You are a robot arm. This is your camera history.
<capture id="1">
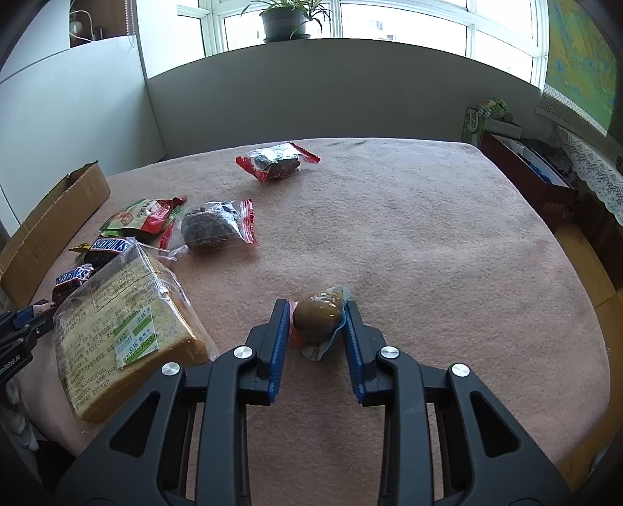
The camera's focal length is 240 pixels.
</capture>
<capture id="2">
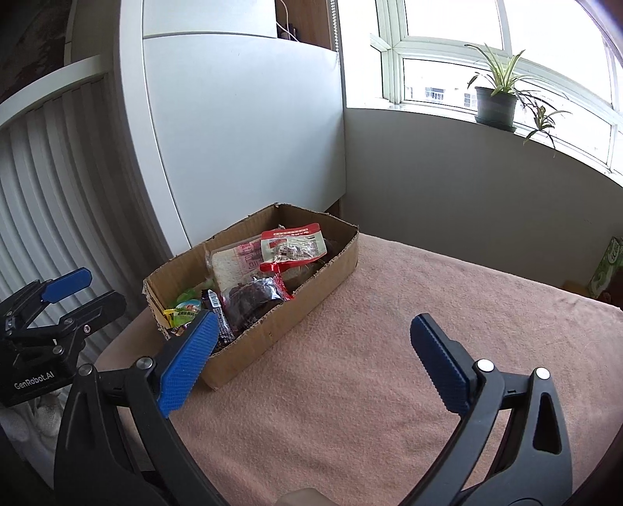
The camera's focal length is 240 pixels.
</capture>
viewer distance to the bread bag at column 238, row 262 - 285 mm
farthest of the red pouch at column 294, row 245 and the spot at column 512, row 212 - the spot at column 512, row 212
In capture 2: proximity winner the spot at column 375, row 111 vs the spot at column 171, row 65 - the spot at column 171, row 65
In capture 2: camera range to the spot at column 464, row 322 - 239 mm
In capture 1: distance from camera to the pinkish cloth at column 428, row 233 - 174 mm
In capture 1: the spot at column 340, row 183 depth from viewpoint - 232 mm
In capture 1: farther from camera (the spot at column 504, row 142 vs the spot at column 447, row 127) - the spot at column 447, row 127
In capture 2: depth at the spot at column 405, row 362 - 213 mm
